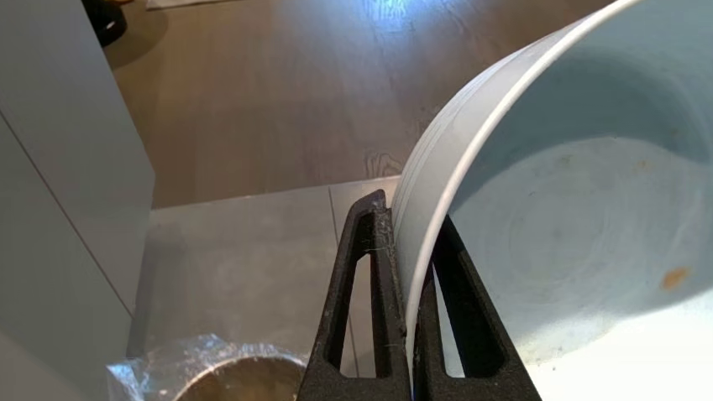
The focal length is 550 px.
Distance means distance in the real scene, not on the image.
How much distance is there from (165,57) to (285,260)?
871 mm

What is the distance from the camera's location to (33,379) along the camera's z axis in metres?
0.561

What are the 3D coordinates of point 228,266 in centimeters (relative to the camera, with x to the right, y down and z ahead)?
(-24.6, 12.8, 104.5)

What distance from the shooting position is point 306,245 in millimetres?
1079

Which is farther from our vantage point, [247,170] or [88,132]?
[247,170]

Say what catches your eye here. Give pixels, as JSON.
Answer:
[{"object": "dish", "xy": [650, 247]}]

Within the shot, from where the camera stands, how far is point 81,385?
660 mm

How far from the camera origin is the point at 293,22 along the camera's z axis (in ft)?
5.695

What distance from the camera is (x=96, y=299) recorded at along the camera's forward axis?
743 millimetres

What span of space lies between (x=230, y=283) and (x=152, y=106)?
646mm

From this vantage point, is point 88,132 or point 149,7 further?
point 149,7

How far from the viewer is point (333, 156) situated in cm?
127.3

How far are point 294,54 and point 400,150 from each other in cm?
51.9

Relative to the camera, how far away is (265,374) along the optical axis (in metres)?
0.597

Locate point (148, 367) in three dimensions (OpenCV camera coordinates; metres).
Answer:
(-0.228, 0.183, 0.581)

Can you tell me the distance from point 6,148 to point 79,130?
19.5cm

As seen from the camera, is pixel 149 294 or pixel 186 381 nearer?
pixel 186 381

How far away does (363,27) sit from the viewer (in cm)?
169.8
